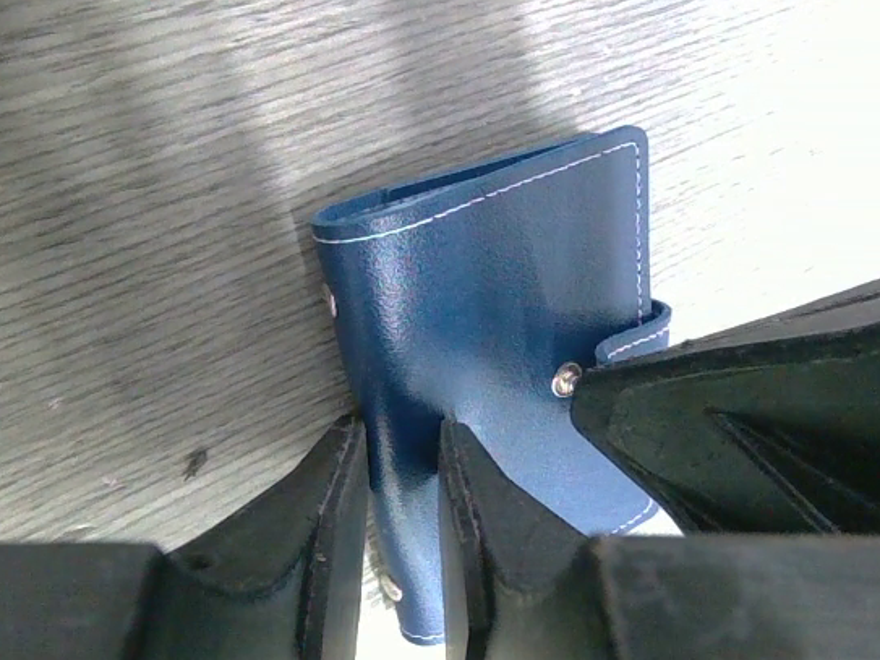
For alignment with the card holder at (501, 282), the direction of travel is right.
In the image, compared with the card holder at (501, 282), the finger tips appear lower.
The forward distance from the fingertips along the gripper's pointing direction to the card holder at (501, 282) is 17 mm.
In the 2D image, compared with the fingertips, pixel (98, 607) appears lower.
